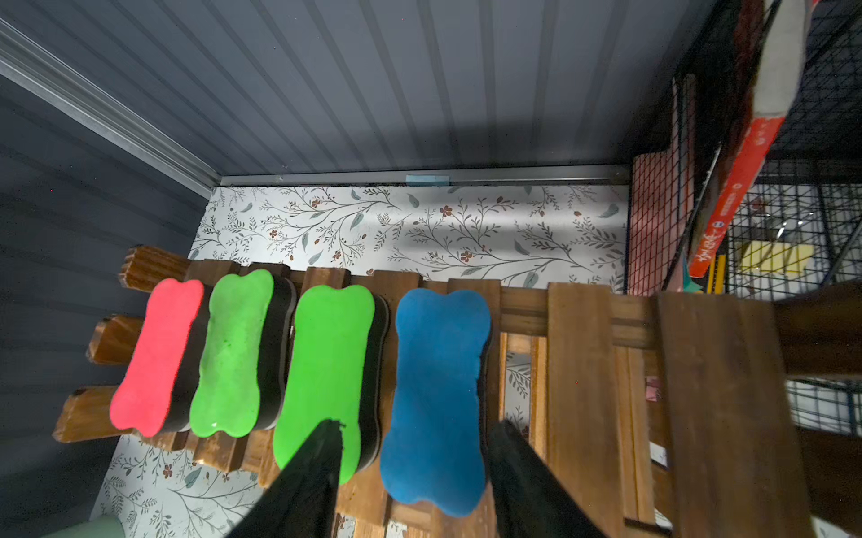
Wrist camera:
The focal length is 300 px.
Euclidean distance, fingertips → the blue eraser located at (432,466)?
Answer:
The blue eraser located at (432,466) is 1.7cm away.
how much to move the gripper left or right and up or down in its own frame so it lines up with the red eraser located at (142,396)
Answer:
To center the red eraser located at (142,396) on the tool axis, the gripper moves 13.4cm left and 3.2cm down.
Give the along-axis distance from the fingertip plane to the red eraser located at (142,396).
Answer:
4.0cm forward.
